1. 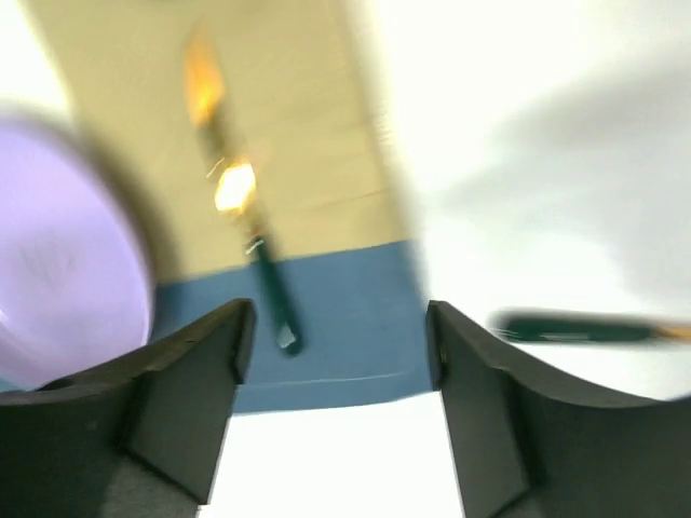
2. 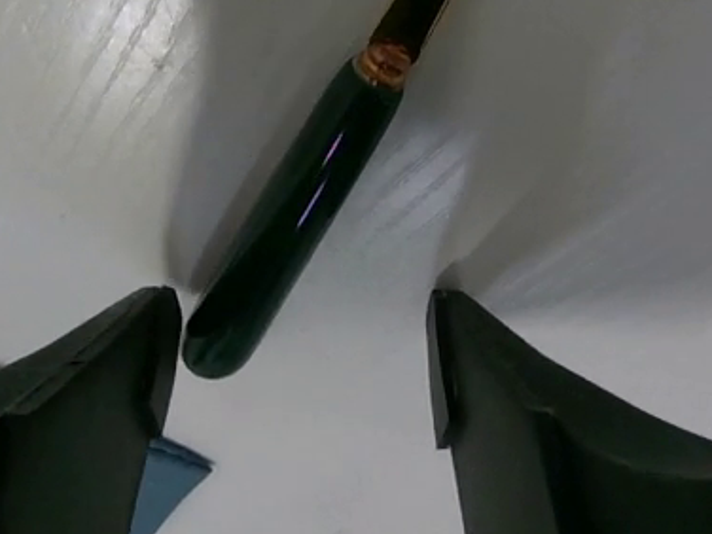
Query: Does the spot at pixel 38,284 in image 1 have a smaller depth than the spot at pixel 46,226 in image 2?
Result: no
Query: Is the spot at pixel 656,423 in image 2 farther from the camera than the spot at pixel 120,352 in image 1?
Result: no
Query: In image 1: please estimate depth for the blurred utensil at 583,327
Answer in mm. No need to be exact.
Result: 231 mm
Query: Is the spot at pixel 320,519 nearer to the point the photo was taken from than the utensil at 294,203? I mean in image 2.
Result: no
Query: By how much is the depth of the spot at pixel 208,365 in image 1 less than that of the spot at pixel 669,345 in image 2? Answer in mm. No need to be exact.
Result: 39 mm
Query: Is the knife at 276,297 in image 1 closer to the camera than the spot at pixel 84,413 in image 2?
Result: no
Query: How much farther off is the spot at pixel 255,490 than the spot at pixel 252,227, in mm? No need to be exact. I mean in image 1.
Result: 81 mm
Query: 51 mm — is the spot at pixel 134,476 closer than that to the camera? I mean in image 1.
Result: no
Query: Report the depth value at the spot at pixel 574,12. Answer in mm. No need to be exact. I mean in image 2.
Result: 104 mm
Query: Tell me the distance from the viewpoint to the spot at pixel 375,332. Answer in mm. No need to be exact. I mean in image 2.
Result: 158 mm
